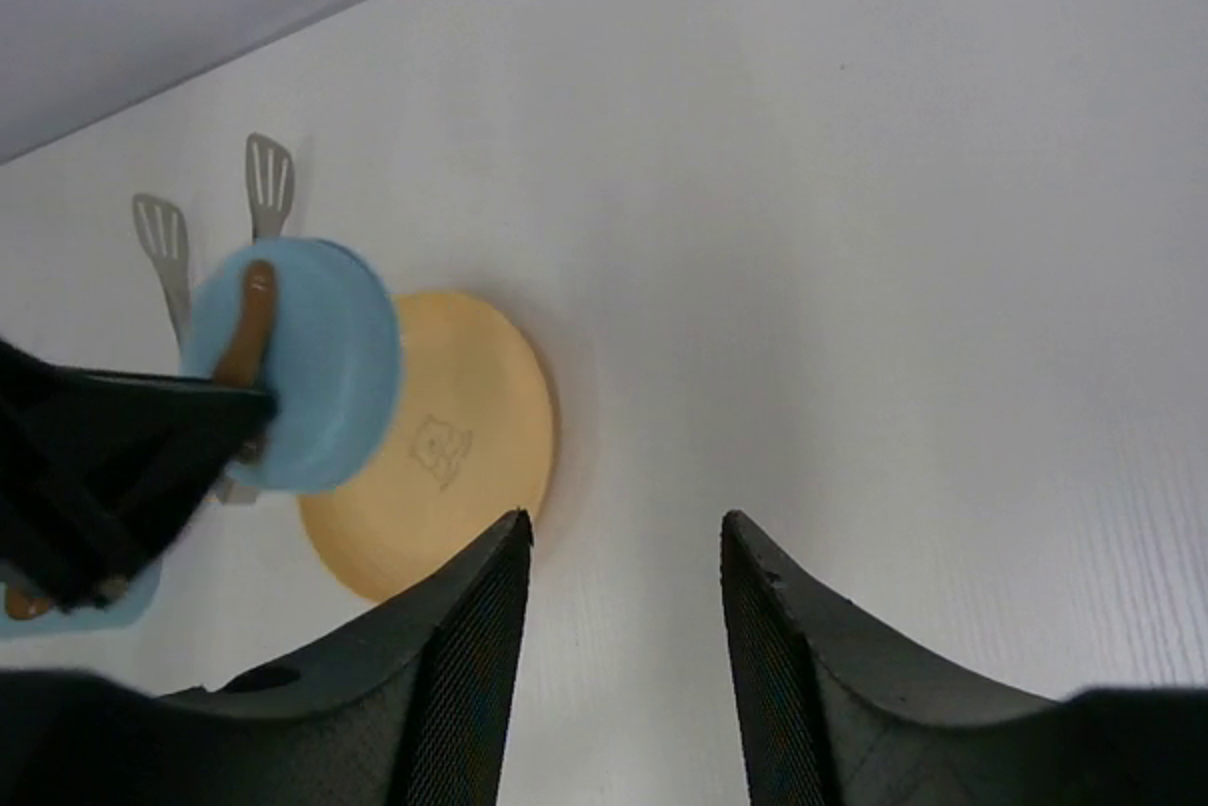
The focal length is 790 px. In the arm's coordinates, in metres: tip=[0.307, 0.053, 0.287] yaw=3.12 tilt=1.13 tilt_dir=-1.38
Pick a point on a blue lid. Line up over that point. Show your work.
Blue lid: at (331, 367)
Where the gripper would land: (848, 558)
Error right in the picture ≈ -0.160 m
Error up in the picture ≈ 0.067 m
Picture right, in the arm's axes = (cos(yaw), sin(yaw)) = (cos(3.12), sin(3.12)) = (-1.000, 0.022)
Picture up, in the arm's axes = (-sin(yaw), cos(yaw)) = (-0.022, -1.000)
Move = error right · picture right + error up · picture up = -0.160 · (-1.000, 0.022) + 0.067 · (-0.022, -1.000) = (0.159, -0.071) m
Target = tip + move = (0.307, 0.053) + (0.159, -0.071) = (0.466, -0.018) m
Distance to move = √(0.159² + (-0.071)²) = 0.174 m
Lined up before moving (within 0.02 m)? 0.174 ≥ 0.02, so no
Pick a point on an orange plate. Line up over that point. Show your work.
Orange plate: at (465, 457)
Where the gripper would land: (848, 558)
Error right in the picture ≈ -0.230 m
Error up in the picture ≈ 0.063 m
Picture right, in the arm's axes = (cos(yaw), sin(yaw)) = (cos(3.12), sin(3.12)) = (-1.000, 0.022)
Picture up, in the arm's axes = (-sin(yaw), cos(yaw)) = (-0.022, -1.000)
Move = error right · picture right + error up · picture up = -0.230 · (-1.000, 0.022) + 0.063 · (-0.022, -1.000) = (0.229, -0.068) m
Target = tip + move = (0.307, 0.053) + (0.229, -0.068) = (0.536, -0.015) m
Distance to move = √(0.229² + (-0.068)²) = 0.239 m
Lined up before moving (within 0.02 m)? 0.239 ≥ 0.02, so no
